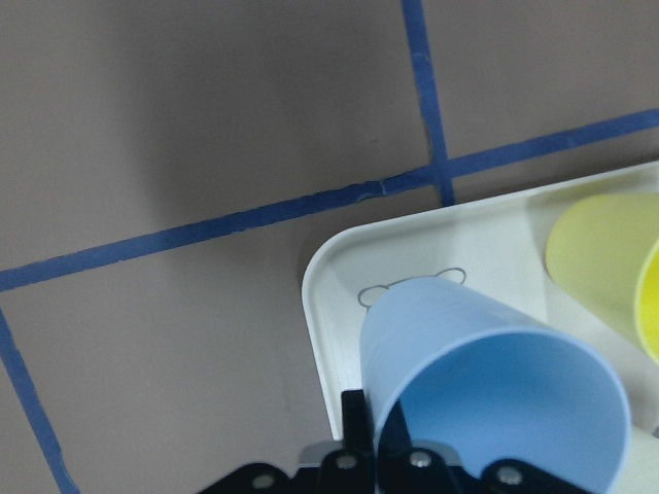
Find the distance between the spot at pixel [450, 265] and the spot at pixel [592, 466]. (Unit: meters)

I get 0.129 m.

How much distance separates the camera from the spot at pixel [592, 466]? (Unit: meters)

It's 0.160 m away.

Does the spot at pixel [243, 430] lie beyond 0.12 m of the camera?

Yes.

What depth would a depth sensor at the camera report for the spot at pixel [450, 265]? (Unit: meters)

That's 0.270 m.

